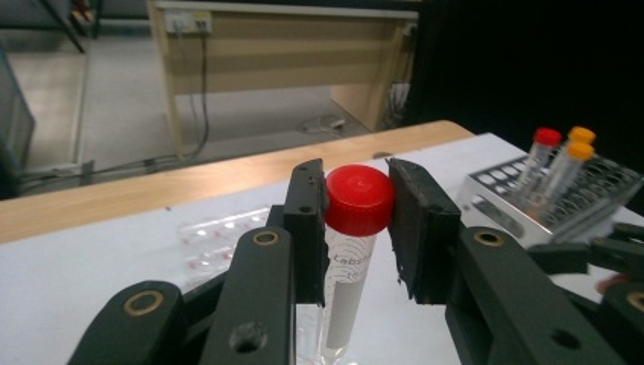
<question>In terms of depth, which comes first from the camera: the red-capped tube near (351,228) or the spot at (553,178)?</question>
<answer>the red-capped tube near (351,228)</answer>
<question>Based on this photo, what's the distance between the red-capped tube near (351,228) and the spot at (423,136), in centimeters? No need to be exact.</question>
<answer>60 centimeters</answer>
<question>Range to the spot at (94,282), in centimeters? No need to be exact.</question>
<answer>29 centimeters</answer>
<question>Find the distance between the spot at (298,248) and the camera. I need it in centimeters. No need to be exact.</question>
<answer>8 centimeters</answer>
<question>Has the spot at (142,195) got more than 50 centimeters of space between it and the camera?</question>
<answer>no</answer>
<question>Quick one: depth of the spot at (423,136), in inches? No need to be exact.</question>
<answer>26 inches</answer>
